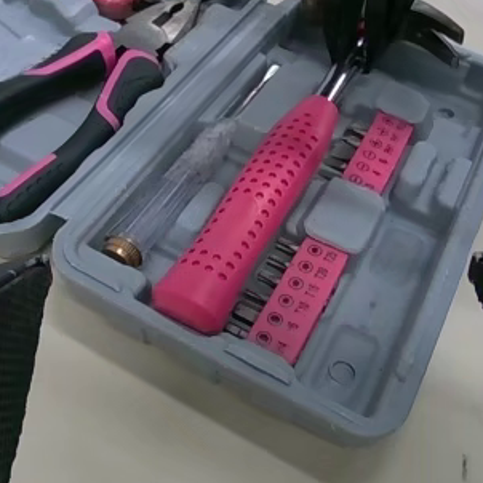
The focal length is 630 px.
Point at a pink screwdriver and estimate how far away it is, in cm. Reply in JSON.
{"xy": [200, 290], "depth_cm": 19.4}
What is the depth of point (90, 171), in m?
0.227
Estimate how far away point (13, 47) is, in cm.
27.6
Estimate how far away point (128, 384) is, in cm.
19.4
